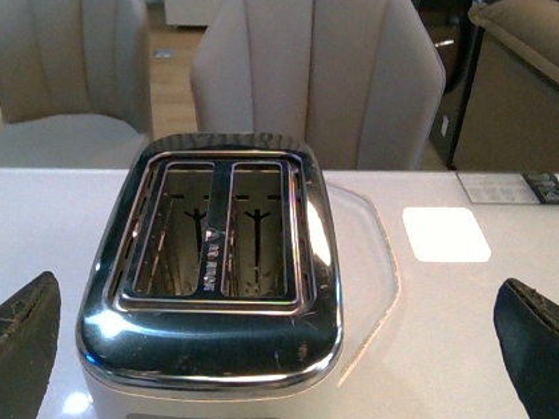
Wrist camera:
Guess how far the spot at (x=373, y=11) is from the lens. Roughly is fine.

It's roughly 105 cm from the lens.

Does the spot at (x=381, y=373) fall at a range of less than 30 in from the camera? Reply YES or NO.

YES

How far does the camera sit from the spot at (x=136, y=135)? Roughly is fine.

Close to 138 cm.

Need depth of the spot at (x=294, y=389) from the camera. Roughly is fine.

Somewhere near 28 cm.

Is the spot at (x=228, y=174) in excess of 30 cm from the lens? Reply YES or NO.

YES

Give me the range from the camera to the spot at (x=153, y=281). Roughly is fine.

I'd say 34 cm.

